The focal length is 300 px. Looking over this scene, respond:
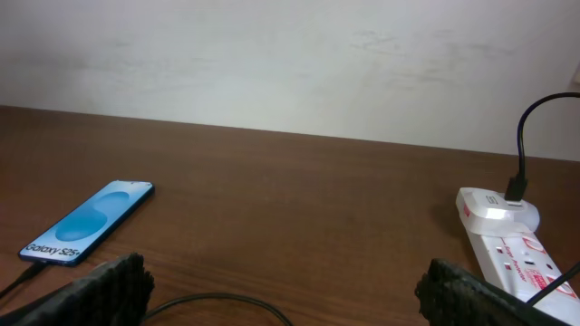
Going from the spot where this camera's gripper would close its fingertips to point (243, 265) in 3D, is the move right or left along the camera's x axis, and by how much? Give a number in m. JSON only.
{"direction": "left", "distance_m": 0.048}

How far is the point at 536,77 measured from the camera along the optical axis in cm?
50.4

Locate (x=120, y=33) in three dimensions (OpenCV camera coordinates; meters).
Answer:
(-0.367, -0.282, 0.640)

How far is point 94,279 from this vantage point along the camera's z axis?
0.238 ft

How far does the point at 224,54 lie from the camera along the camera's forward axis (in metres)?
0.609

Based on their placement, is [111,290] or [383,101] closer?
[111,290]

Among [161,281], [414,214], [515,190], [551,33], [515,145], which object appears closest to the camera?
[161,281]

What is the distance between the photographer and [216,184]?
467mm

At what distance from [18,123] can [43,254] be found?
55.3 cm

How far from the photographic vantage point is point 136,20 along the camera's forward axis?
0.616 metres

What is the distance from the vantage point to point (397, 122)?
23.45 inches

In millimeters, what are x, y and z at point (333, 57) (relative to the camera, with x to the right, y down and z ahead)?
(88, -201, 565)

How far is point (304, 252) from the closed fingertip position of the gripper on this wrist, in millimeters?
256

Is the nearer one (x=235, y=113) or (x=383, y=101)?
(x=383, y=101)

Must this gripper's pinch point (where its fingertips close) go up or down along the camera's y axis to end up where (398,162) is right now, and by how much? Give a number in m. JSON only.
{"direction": "up", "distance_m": 0.034}

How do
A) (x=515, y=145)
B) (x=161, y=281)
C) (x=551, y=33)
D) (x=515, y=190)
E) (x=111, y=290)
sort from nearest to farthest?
1. (x=111, y=290)
2. (x=161, y=281)
3. (x=515, y=190)
4. (x=551, y=33)
5. (x=515, y=145)

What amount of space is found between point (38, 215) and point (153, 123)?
0.349 meters

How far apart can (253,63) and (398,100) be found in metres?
0.301

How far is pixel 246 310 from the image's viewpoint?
0.901ft

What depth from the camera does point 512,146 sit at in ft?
1.854

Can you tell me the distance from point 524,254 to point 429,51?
1.210 feet

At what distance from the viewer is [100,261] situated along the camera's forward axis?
325mm

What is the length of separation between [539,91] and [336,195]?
1.360 ft

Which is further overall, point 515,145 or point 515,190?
point 515,145

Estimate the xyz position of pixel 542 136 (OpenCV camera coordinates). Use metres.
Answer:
(0.478, -0.048, 0.545)

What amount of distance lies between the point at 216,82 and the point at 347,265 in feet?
1.587

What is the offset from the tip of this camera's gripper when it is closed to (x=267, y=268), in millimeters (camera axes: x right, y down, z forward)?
(-21, 81, 224)
